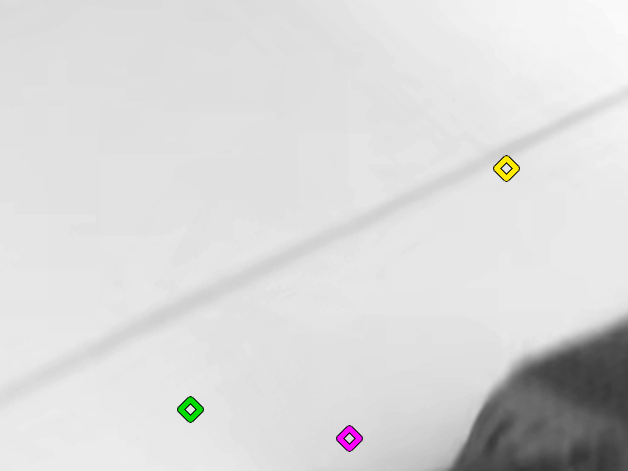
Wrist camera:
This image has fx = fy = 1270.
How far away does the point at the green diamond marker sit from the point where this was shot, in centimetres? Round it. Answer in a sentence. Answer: The range from the camera to the point at the green diamond marker is 37 centimeters.
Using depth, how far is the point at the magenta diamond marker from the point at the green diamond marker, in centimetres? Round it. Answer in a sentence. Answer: The distance from the point at the magenta diamond marker to the point at the green diamond marker is 5 centimeters.
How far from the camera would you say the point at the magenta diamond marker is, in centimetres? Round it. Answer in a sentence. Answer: Relative to the camera, the point at the magenta diamond marker sits at a depth of 36 centimeters.
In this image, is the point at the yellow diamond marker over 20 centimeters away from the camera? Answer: yes
